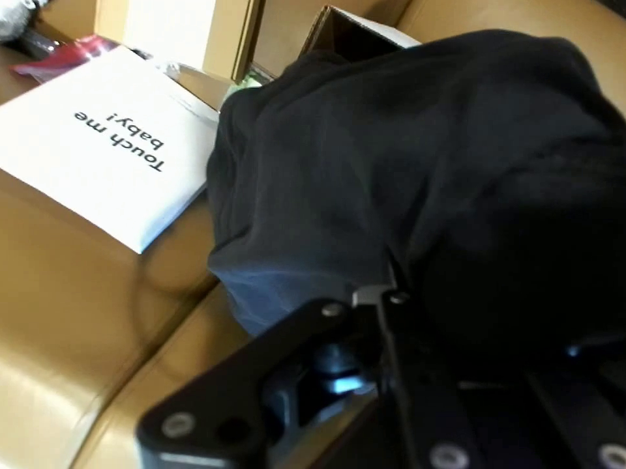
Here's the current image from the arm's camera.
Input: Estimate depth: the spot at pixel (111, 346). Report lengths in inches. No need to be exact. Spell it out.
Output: nineteen inches
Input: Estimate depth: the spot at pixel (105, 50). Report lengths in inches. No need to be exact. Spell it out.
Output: twenty-nine inches
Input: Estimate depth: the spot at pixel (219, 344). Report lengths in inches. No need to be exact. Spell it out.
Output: twenty-one inches
